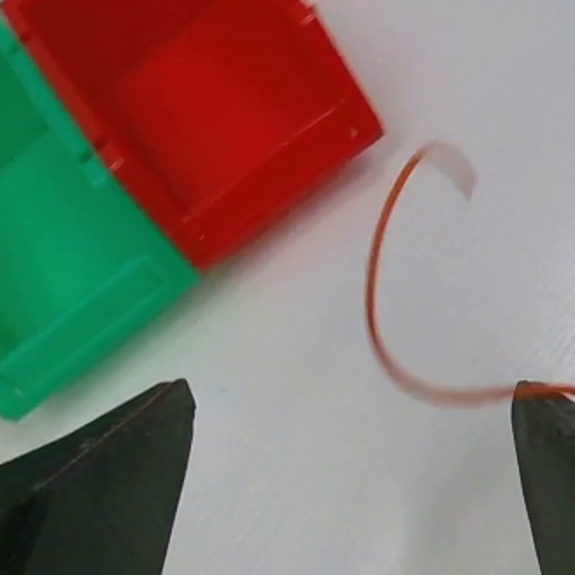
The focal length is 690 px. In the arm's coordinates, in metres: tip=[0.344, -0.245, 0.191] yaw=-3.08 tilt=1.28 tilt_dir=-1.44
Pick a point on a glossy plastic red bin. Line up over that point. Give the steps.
Glossy plastic red bin: at (207, 85)
Going straight down, the gripper lands at: (459, 494)
Offset right in the picture ≈ -0.137 m
Offset up in the picture ≈ 0.245 m
Picture right, in the arm's axes = (cos(yaw), sin(yaw)) = (cos(-3.08), sin(-3.08)) = (-0.998, -0.062)
Picture up, in the arm's axes = (-sin(yaw), cos(yaw)) = (0.062, -0.998)
Move = offset right × picture right + offset up × picture up = -0.137 × (-0.998, -0.062) + 0.245 × (0.062, -0.998) = (0.152, -0.236) m
Goal = tip + move = (0.344, -0.245) + (0.152, -0.236) = (0.496, -0.481) m
Length of the move = √(0.152² + (-0.236)²) = 0.281 m
Lined up before moving (within 0.02 m)? 0.281 ≥ 0.02, so no
